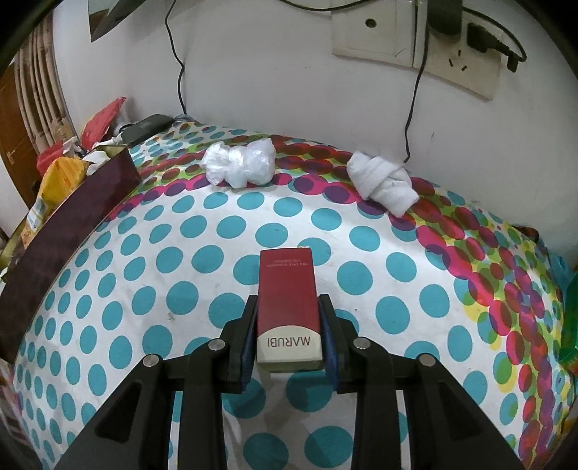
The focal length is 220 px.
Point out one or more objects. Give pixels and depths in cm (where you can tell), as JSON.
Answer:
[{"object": "crumpled plastic bag", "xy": [238, 165], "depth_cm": 18.1}, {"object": "red carton", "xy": [288, 300], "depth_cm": 10.1}, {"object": "wall socket", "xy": [438, 55]}]

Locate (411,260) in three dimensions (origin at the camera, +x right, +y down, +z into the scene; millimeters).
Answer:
(88, 10, 142)

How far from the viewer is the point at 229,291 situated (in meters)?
0.136

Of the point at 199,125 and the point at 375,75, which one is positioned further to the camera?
the point at 199,125

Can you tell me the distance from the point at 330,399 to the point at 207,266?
0.378 ft

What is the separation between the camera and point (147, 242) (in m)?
0.167

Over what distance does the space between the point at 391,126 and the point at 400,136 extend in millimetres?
15

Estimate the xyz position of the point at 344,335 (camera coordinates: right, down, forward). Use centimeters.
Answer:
(2.2, 3.6, 8.3)

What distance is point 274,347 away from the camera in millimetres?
87

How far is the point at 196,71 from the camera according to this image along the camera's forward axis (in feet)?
0.856

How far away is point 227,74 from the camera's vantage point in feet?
0.802

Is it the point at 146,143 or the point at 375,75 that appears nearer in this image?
the point at 375,75

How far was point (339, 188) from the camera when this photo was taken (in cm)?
19.6

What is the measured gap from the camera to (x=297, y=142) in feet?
0.851

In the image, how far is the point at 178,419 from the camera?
0.281ft

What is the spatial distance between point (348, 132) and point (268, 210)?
0.142m

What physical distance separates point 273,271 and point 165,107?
1.592 ft
